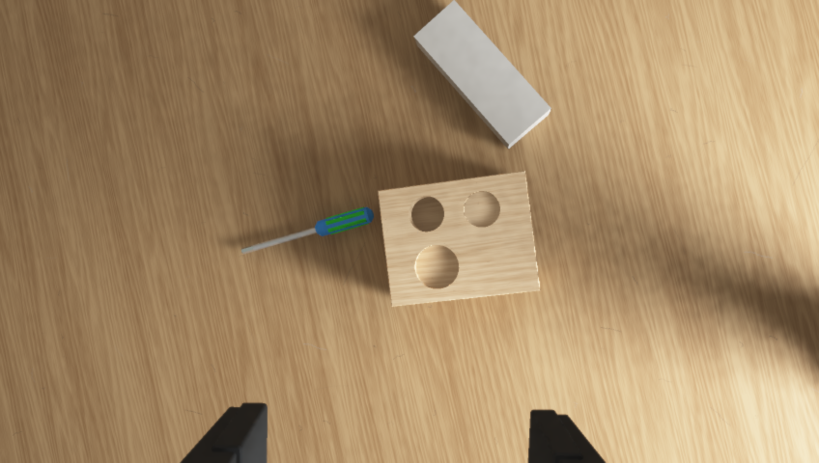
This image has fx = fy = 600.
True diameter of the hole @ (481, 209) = 24 millimeters
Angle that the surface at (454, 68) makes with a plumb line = 90°
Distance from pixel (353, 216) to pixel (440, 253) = 77 millimeters
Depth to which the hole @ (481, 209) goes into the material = 3 millimeters
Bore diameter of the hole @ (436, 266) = 30 millimeters
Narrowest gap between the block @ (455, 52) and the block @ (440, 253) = 22 millimeters
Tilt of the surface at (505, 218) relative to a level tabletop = 1°
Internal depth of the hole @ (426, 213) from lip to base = 13 millimeters
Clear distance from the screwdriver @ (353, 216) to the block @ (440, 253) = 12 millimeters
